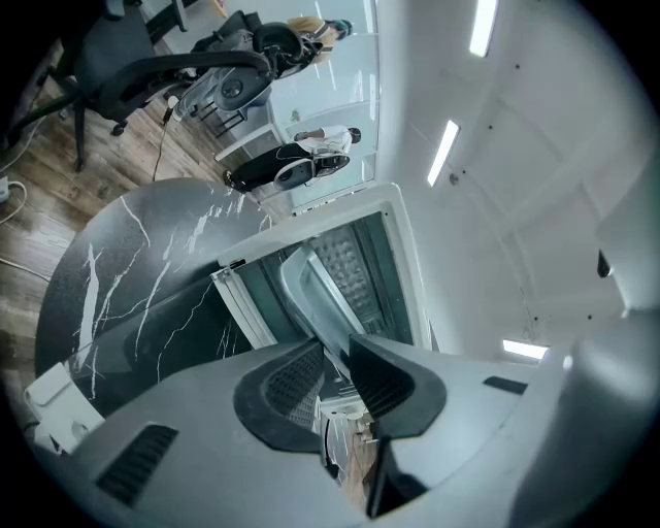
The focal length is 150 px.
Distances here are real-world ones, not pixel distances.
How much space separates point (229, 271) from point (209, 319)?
0.222 ft

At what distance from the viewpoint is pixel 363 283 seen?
45.2 cm

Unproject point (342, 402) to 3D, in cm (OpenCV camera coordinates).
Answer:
(2.0, 29.5, 26.0)

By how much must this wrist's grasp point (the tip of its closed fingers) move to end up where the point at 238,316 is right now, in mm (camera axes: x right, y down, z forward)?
(-131, 17, 68)

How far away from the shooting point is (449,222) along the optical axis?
2.913 m

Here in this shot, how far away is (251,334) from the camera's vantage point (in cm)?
18.5

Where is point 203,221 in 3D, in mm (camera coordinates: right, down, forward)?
(-203, -65, 199)

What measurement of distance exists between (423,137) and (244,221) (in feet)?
11.839

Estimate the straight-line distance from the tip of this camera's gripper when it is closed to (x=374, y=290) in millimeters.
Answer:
314

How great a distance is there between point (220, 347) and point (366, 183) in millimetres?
4387

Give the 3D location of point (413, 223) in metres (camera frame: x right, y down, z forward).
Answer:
(1.963, -0.966, 3.543)

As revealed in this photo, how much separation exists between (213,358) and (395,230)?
0.868 ft

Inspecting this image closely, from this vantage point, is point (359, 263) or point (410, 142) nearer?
point (359, 263)

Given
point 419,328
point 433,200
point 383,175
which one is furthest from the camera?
point 383,175

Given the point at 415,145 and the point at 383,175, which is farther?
the point at 383,175

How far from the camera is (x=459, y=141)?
189.7 centimetres

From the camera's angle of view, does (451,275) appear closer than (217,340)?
No

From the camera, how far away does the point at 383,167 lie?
344.4cm

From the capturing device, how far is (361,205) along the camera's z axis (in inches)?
6.66

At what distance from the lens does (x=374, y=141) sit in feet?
8.901

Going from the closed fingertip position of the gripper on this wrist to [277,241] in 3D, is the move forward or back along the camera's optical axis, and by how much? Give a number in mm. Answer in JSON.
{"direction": "forward", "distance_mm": 68}

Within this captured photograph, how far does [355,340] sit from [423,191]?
4206 millimetres

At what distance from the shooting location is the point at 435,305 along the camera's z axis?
3064 mm

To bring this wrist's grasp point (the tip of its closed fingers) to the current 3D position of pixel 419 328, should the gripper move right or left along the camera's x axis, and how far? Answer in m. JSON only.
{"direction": "right", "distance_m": 0.124}

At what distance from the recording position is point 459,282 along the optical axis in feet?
9.418

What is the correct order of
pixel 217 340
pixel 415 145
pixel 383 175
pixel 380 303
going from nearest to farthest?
1. pixel 217 340
2. pixel 380 303
3. pixel 415 145
4. pixel 383 175

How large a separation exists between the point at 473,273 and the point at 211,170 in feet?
15.061
